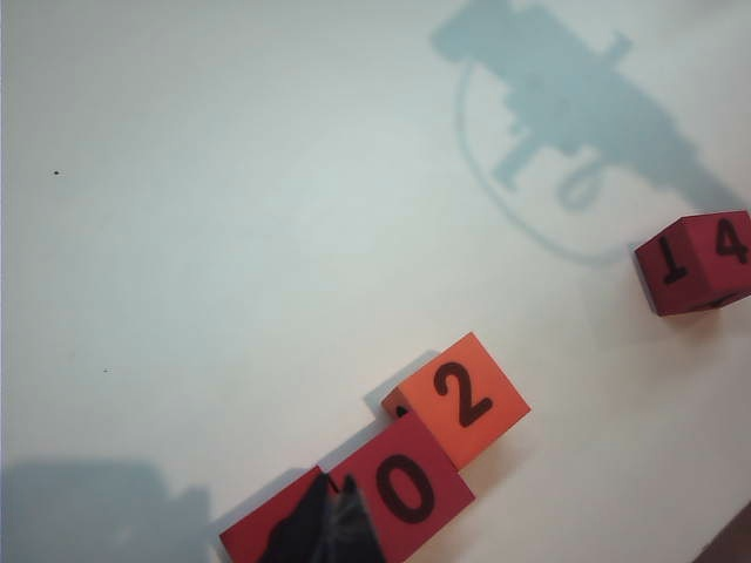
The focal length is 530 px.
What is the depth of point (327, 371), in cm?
31.2
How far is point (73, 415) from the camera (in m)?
0.28
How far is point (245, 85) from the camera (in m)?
0.38
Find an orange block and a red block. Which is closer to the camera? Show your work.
Orange block: pixel (460, 393), depth ≈ 26.8 cm
Red block: pixel (695, 264), depth ≈ 32.8 cm
Depths: 26.8 < 32.8
Answer: orange block
